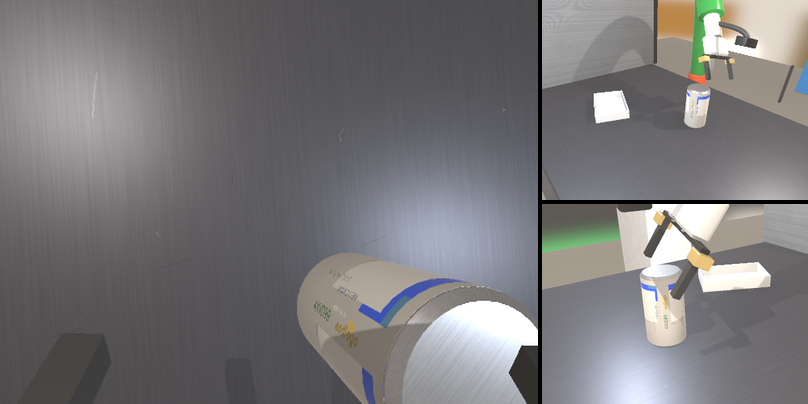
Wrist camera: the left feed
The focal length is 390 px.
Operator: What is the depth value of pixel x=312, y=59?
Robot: 0.248 meters
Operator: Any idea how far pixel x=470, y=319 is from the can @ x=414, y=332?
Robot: 0.020 meters
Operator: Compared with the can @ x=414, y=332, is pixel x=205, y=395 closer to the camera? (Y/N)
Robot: N
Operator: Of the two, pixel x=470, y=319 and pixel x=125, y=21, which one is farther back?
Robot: pixel x=125, y=21
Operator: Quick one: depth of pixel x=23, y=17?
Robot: 0.218 meters
